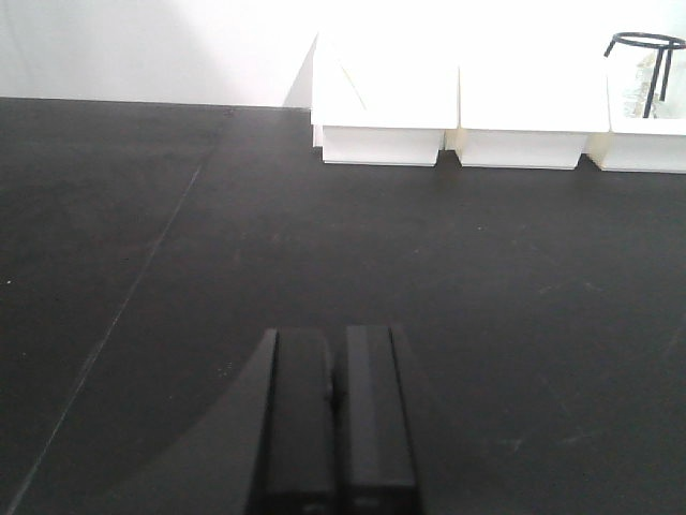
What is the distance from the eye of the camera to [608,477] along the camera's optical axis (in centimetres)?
26.9

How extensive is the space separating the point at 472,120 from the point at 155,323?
37.3 cm

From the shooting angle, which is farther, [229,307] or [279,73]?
[279,73]

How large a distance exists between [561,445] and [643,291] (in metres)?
0.185

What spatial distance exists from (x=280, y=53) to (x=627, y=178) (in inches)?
18.39

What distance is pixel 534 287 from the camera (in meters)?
0.407

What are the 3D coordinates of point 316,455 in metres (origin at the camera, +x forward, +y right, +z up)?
(0.078, -0.002, -0.032)

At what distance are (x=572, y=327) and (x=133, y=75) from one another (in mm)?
666

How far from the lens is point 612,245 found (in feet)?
1.528

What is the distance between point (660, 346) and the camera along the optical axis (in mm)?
358

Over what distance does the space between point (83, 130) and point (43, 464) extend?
1.640ft

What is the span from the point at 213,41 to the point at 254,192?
12.57 inches

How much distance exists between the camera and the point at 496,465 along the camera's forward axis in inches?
10.67

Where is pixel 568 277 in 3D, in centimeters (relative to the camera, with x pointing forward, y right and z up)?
(41.9, 18.4, -3.4)

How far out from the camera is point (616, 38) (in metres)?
0.634

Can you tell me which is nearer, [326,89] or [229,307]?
[229,307]

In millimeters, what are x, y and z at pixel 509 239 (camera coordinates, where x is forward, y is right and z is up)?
(465, 154, -5)

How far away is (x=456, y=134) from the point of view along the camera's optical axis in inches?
23.90

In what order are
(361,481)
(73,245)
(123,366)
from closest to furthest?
(361,481)
(123,366)
(73,245)

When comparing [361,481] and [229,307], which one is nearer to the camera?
[361,481]

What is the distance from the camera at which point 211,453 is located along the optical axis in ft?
0.240

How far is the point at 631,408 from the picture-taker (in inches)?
12.18

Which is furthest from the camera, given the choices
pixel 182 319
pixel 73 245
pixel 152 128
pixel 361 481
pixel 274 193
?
pixel 152 128
